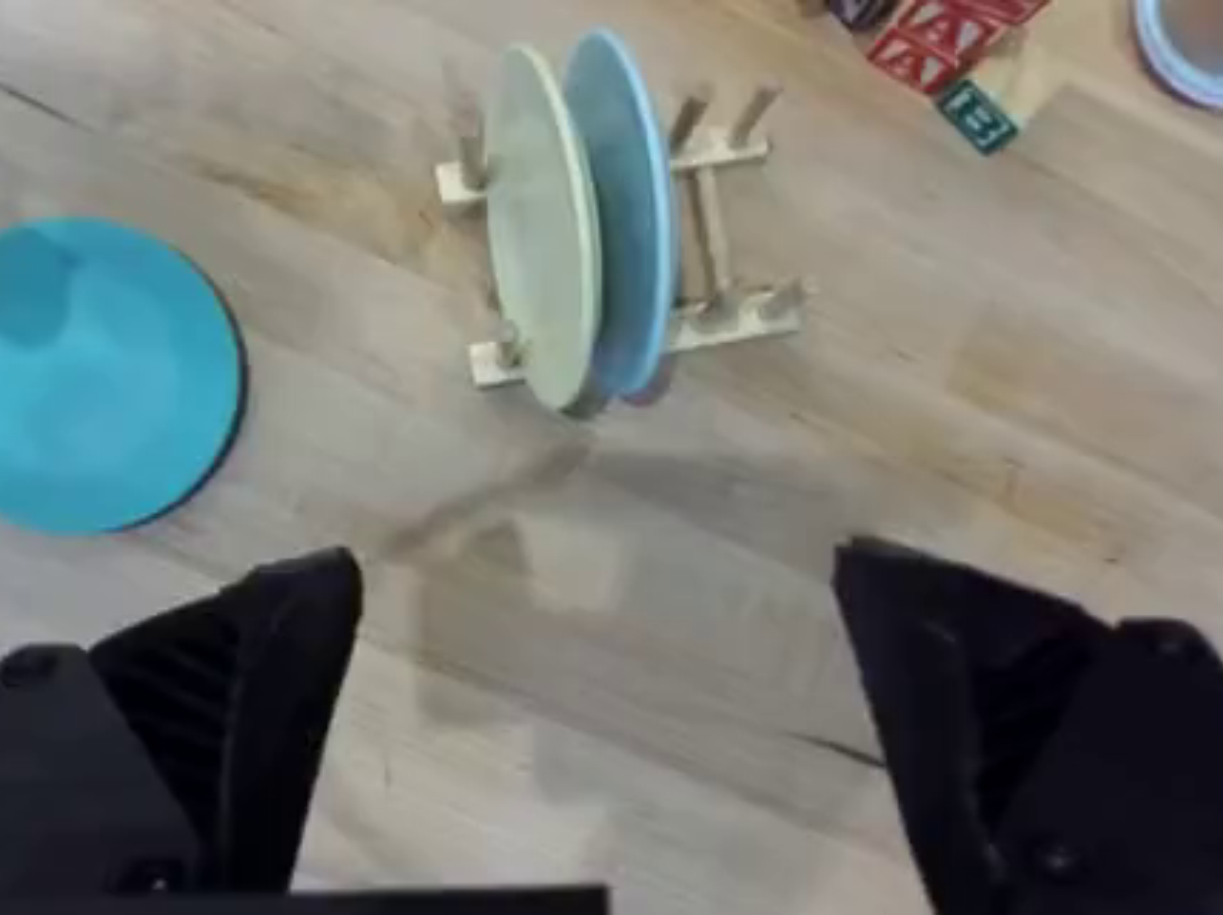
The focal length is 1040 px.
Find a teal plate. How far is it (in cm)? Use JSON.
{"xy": [75, 371], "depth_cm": 38.0}
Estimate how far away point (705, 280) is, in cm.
40.8
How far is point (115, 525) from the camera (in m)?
0.379
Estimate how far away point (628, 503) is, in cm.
40.7
